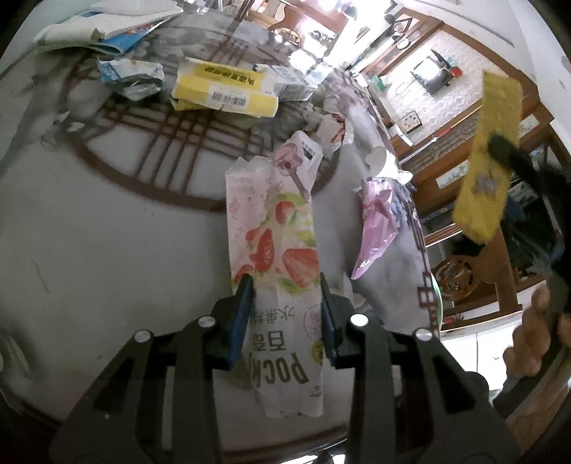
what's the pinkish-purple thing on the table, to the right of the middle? it's a crumpled, shiny wrapper.
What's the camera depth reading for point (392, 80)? 262.4 cm
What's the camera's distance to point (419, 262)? 32.8 cm
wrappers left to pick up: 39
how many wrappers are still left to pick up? 39 wrappers
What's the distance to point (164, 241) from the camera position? 13.6 cm
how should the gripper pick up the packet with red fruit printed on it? pinch it gently by the sides
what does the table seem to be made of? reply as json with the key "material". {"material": "wood"}
